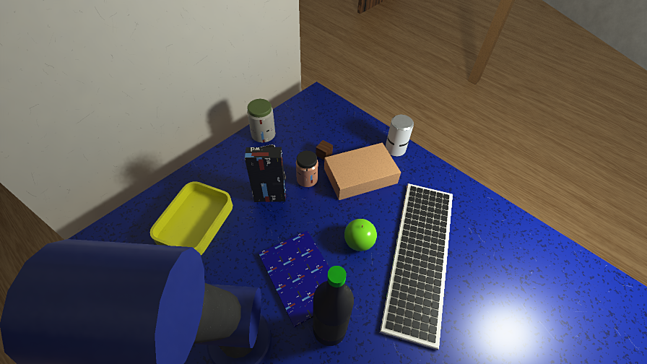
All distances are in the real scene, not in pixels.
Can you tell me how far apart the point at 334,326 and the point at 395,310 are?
0.212 metres

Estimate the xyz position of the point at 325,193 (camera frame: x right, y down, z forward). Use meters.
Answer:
(0.005, 0.032, 1.052)

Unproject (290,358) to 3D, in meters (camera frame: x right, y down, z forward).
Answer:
(-0.071, 0.381, 0.783)

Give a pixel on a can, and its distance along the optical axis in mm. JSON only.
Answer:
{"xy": [398, 135], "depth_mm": 1069}

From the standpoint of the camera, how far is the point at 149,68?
94.8 cm

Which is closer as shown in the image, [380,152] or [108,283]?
[108,283]

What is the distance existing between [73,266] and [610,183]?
2.313m

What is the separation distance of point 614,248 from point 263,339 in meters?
1.690

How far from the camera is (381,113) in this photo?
7.078 feet

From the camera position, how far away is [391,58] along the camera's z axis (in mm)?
2495

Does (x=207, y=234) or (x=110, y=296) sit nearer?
(x=110, y=296)

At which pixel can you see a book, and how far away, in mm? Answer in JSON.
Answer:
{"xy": [296, 274], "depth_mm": 889}

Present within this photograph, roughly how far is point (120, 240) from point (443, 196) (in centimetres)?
88.1

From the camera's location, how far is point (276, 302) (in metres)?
0.856

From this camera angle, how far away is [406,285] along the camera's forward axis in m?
0.875

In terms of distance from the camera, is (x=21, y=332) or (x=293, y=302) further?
(x=293, y=302)

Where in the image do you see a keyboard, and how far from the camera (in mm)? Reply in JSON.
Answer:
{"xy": [419, 269], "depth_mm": 902}

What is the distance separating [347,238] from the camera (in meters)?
0.907

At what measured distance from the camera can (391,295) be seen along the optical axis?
856 mm

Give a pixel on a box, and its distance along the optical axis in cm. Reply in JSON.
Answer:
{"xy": [361, 170], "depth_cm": 103.7}

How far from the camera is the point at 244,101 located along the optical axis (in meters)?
1.280
